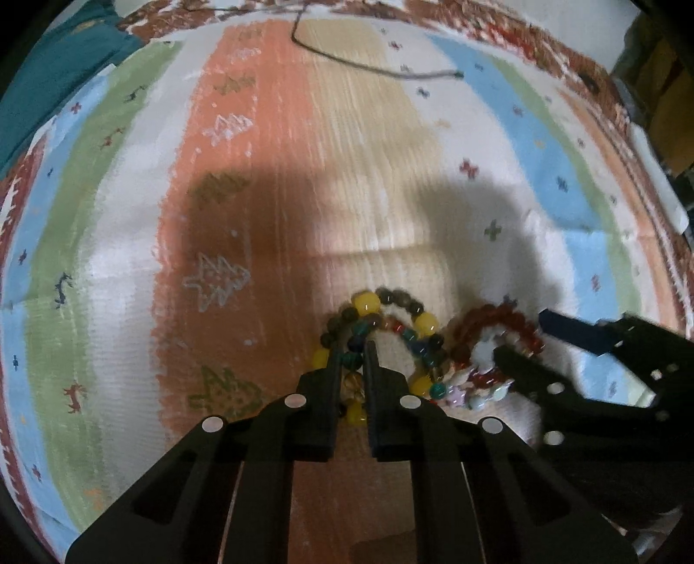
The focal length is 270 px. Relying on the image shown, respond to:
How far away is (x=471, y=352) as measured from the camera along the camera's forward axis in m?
0.151

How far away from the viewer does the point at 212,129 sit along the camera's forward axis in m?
0.167

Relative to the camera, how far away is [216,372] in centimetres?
12.5

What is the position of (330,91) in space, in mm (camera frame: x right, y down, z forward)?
(-20, -179, 197)

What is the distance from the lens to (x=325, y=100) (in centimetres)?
19.2

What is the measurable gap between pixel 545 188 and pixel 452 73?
0.627ft

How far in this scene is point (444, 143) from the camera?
196 mm

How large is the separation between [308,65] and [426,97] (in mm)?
128

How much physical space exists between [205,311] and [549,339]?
23.9 cm

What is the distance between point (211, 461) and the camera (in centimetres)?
4.6

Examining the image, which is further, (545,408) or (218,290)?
(218,290)

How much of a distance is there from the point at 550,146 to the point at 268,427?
397 millimetres

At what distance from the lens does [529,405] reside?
0.149 meters

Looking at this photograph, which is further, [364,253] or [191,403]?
[364,253]

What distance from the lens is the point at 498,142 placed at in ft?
0.697

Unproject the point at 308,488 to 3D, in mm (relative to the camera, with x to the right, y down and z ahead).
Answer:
(-24, 111, 115)

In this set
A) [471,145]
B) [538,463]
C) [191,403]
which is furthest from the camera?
[471,145]

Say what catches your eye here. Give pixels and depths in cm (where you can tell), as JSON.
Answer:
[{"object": "pastel shell bracelet", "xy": [472, 385]}, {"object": "teal cloth", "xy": [57, 65]}, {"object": "dark red bead bracelet", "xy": [498, 314]}, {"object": "black cable", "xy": [381, 71]}, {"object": "striped rug", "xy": [260, 195], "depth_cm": 15.8}]
